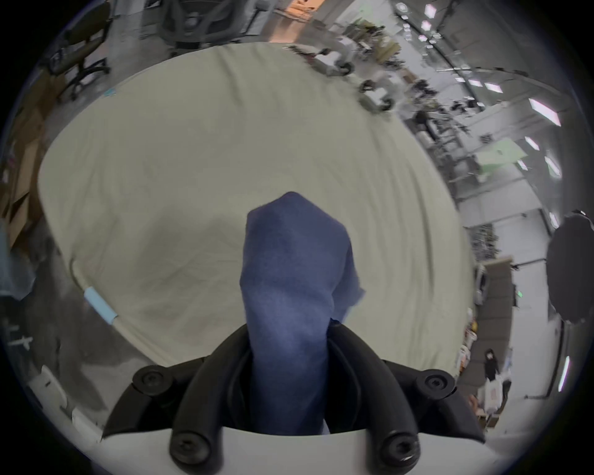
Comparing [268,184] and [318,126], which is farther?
[318,126]

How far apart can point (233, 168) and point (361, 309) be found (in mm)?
290

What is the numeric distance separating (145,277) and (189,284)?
5.5cm

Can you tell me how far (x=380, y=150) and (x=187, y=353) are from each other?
583 millimetres

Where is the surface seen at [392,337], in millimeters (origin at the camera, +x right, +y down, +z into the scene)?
(193, 202, 285)

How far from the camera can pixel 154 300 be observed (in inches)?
5.67

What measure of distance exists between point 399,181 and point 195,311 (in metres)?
0.537

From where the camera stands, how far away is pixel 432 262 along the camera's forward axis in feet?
1.398

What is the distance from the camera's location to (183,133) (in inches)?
7.55

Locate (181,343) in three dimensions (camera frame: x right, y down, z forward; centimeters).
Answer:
(-13.0, 11.8, 14.6)

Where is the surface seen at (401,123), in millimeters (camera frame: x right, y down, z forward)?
(508, -561, 639)

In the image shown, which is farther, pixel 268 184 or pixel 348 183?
pixel 348 183

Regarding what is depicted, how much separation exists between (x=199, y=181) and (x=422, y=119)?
423.4 cm

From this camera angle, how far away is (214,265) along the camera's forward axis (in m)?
0.184

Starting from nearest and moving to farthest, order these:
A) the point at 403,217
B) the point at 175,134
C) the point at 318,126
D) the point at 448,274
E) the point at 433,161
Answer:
the point at 175,134 < the point at 318,126 < the point at 403,217 < the point at 448,274 < the point at 433,161

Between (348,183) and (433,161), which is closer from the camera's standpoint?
(348,183)

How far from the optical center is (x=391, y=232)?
34.1 cm

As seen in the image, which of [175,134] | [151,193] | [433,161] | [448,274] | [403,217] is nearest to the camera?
[151,193]

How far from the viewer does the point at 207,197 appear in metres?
0.194

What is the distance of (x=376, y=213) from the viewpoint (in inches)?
13.03

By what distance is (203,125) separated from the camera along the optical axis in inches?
8.16

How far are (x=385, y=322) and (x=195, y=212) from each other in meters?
0.359

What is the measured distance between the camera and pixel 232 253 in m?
0.195
